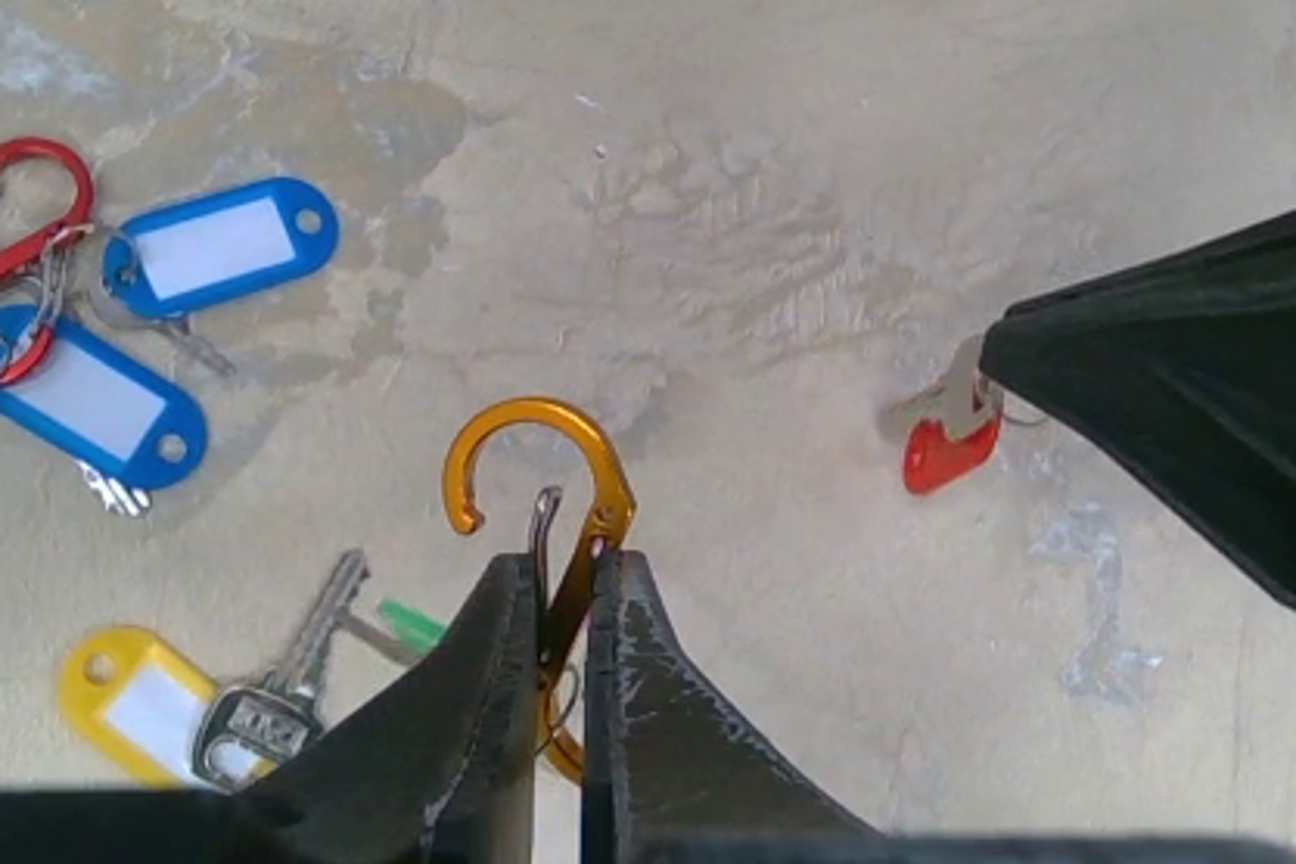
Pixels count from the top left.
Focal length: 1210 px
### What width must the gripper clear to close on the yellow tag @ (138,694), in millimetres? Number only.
29

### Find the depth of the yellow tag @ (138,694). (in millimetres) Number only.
234

